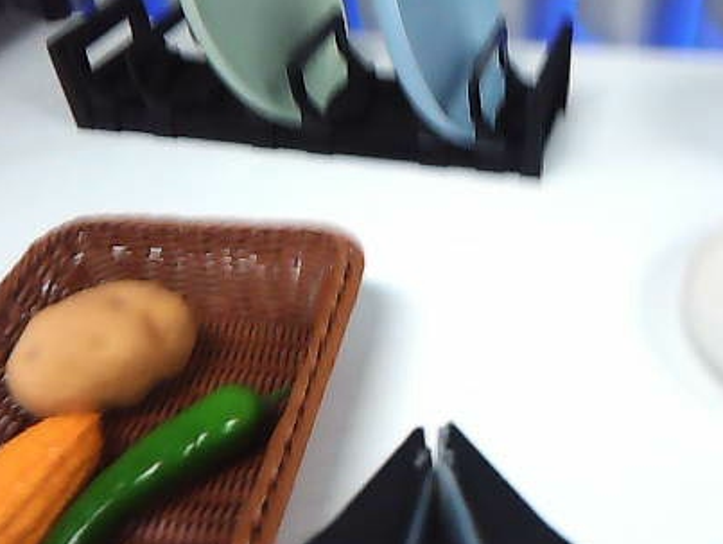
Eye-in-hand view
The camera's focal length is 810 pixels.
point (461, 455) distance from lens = 11.5 centimeters
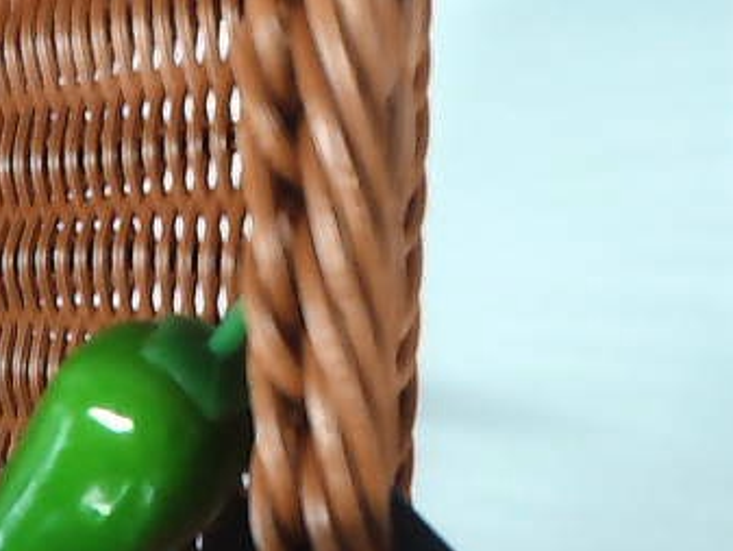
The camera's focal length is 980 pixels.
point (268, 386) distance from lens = 9.9 centimeters
